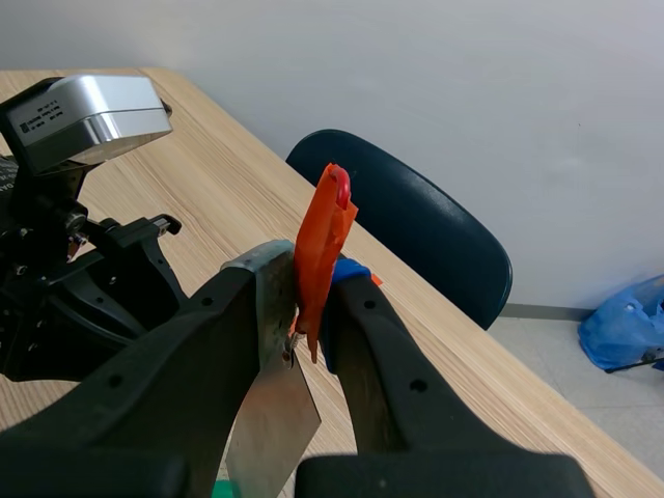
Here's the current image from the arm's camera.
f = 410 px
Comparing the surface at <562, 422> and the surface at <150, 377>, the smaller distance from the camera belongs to the surface at <150, 377>.
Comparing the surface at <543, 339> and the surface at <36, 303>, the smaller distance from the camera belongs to the surface at <36, 303>.
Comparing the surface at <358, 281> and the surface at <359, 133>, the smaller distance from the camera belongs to the surface at <358, 281>.
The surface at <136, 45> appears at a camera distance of 798 millimetres.
